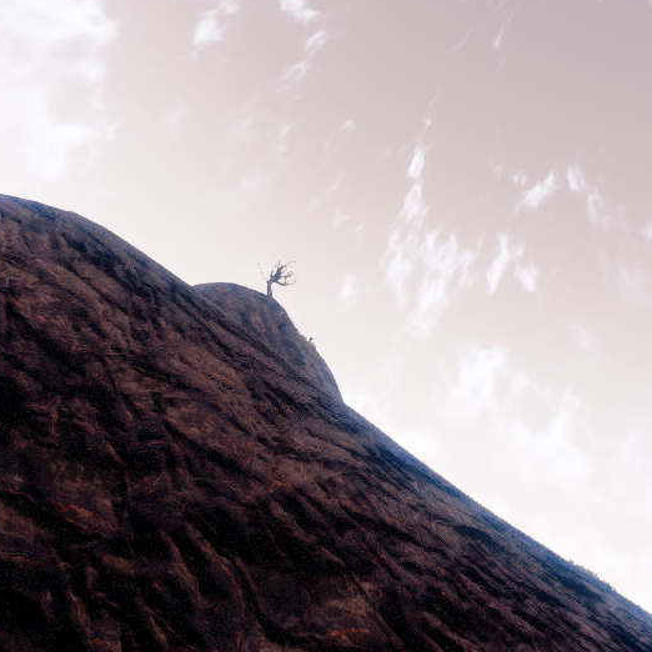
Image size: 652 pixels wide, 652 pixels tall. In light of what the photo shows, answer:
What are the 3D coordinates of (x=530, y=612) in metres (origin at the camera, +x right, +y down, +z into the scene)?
(2.99, 4.22, 5.78)

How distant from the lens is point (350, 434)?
925 centimetres

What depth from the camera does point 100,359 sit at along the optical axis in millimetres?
6419

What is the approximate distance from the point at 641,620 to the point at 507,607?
15.1 ft

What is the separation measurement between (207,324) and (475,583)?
8.23m

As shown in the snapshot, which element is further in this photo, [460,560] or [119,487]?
[460,560]

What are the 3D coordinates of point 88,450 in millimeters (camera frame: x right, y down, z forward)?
(-2778, 1463, 4637)

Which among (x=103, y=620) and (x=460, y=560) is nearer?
(x=103, y=620)

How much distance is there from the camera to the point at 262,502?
5.43m

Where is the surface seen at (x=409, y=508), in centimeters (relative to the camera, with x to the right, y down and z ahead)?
(149, 332, 715)

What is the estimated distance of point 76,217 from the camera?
1158 cm

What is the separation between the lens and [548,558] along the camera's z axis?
860 cm

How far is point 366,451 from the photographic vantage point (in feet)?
28.7

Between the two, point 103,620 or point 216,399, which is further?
point 216,399

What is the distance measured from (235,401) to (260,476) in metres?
2.11

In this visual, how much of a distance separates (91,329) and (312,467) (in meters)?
4.57

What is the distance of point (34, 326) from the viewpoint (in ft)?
19.8

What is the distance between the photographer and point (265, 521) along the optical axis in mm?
5106

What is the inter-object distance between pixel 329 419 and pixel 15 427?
6246 millimetres

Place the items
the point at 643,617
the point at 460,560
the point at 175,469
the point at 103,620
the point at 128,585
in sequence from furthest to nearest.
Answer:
the point at 643,617 → the point at 460,560 → the point at 175,469 → the point at 128,585 → the point at 103,620

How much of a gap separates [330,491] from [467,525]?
3.27 meters

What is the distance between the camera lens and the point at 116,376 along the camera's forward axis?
6.29m

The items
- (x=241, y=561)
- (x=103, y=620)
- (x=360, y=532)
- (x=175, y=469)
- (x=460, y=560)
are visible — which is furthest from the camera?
(x=460, y=560)
